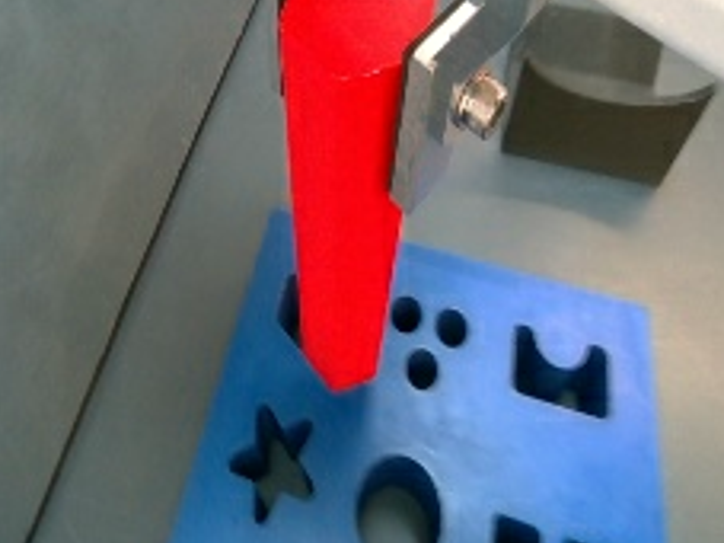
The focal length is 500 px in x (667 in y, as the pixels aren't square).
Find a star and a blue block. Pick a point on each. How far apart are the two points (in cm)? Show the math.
Star: at (272, 464), depth ≈ 30.2 cm
Blue block: at (515, 410), depth ≈ 26.1 cm
Difference across the image ≈ 13.6 cm
Depth difference = 30.2 - 26.1 = 4.1 cm
Straight-line distance = √(difference across the image² + depth difference²) = √(13.6² + 4.1²) = 14.2 cm
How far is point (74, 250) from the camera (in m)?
0.332
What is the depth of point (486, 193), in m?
0.382
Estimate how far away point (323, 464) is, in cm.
25.5
